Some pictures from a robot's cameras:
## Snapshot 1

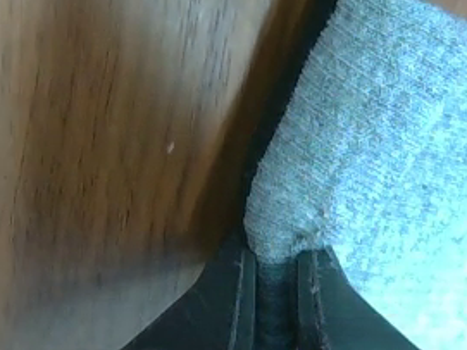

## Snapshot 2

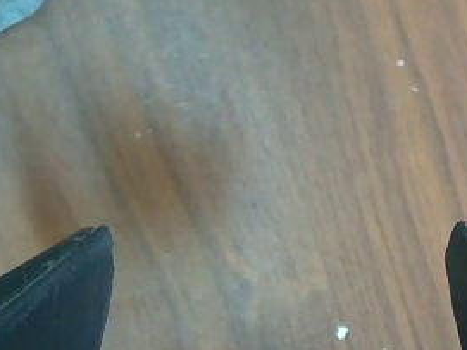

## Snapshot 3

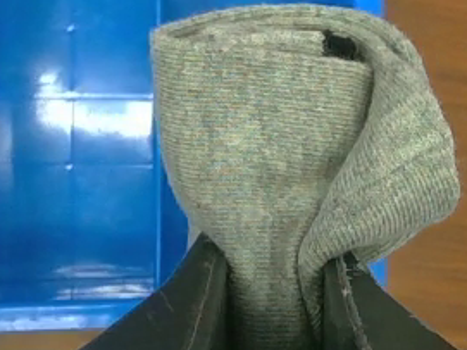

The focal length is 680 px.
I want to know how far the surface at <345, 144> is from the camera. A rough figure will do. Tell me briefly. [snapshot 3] 12 centimetres, roughly.
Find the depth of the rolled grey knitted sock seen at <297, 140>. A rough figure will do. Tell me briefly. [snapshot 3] Maybe 12 centimetres.
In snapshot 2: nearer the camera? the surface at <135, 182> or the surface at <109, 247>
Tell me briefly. The surface at <109, 247>, I think.
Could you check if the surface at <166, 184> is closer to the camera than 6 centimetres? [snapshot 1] no
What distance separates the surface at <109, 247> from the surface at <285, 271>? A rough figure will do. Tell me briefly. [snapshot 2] Roughly 11 centimetres in a straight line.
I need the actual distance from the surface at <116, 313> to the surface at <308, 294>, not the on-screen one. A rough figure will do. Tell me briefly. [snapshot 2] 7 centimetres or so.
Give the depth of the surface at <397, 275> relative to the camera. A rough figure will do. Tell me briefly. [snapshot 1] About 16 centimetres.
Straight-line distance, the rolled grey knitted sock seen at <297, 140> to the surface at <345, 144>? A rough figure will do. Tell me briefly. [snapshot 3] approx 1 centimetre
